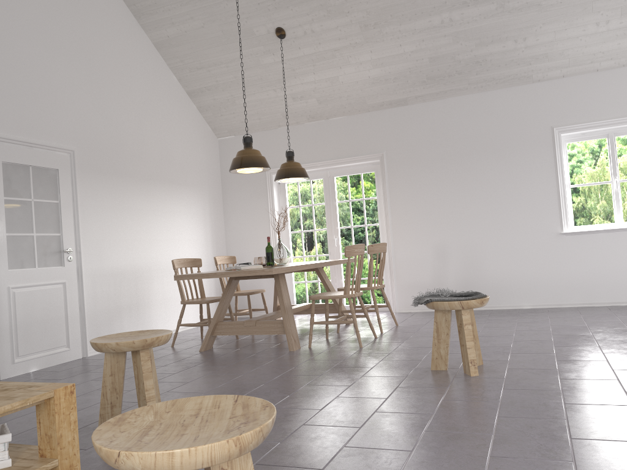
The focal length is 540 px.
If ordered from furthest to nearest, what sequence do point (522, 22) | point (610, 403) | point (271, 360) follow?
point (522, 22), point (271, 360), point (610, 403)

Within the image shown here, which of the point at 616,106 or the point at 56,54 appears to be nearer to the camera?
the point at 56,54

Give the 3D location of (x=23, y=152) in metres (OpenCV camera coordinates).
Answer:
(-2.62, -0.74, 4.91)

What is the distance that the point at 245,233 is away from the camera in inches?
309

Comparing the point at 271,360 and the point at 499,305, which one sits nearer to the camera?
the point at 271,360

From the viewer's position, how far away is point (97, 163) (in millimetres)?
5732

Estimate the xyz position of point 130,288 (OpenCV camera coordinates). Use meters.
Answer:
(-2.03, 0.59, 6.02)

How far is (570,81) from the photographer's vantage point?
623 cm

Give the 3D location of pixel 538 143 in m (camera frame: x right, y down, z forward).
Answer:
(2.64, -1.07, 6.36)

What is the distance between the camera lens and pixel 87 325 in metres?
5.41

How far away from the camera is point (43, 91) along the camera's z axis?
5.16 metres

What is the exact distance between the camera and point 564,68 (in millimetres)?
6150

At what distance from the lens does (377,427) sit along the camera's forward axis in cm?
259

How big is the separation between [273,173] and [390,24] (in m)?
2.64

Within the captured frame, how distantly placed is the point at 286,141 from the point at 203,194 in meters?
1.37

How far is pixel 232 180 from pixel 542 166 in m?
4.17

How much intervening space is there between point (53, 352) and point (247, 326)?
179 centimetres

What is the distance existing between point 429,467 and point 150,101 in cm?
575

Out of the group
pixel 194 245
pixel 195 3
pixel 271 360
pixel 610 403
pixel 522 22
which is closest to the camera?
pixel 610 403

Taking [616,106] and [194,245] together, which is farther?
[194,245]

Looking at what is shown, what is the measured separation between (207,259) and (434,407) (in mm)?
5139

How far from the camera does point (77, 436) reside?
1.80m

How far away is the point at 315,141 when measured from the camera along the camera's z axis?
24.4 ft
